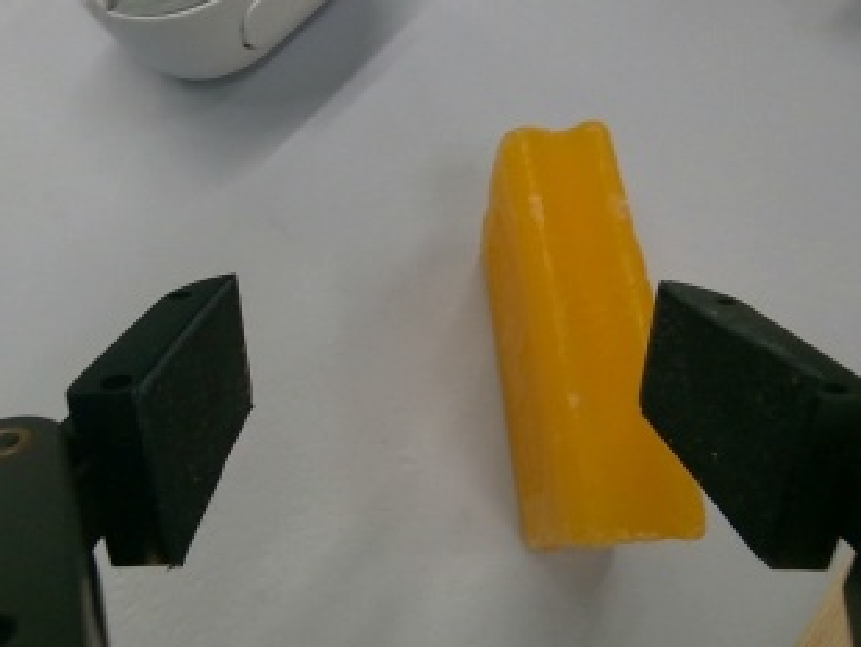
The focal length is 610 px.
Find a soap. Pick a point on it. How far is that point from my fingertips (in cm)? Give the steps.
Where the fingertips would meet: pixel (459, 344), depth ≈ 11.2 cm
Soap: pixel (606, 492), depth ≈ 12.9 cm
Forward = object depth − fingertip depth = 12.9 − 11.2 = 1.7 cm
Right of the fingertips ≈ 3.3 cm
Down from the fingertips ≈ 3.2 cm
Distance = √(forward² + right² + down²) = √(1.7² + 3.3² + 3.2²) = 4.9 cm
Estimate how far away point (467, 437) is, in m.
0.199
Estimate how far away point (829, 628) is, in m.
0.178
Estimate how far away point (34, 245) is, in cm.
22.5
